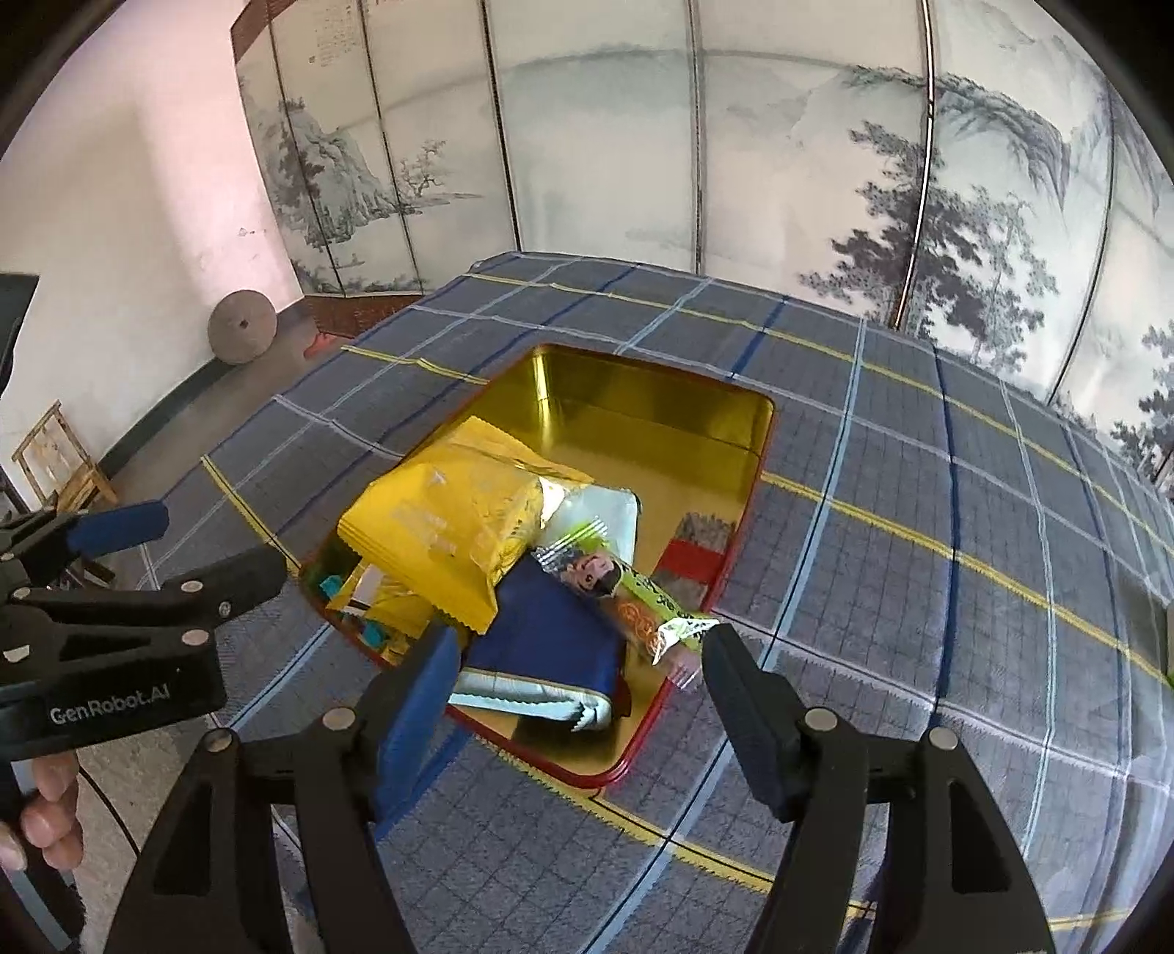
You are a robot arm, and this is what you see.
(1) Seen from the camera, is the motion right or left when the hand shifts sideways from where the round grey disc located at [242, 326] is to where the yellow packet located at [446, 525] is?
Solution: right
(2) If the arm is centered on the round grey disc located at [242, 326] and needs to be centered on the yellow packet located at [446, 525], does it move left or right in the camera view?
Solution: right
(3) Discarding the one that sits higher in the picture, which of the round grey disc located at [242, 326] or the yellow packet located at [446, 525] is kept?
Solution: the yellow packet
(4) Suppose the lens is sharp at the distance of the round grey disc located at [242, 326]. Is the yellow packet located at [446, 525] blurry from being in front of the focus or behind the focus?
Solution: in front of the focus
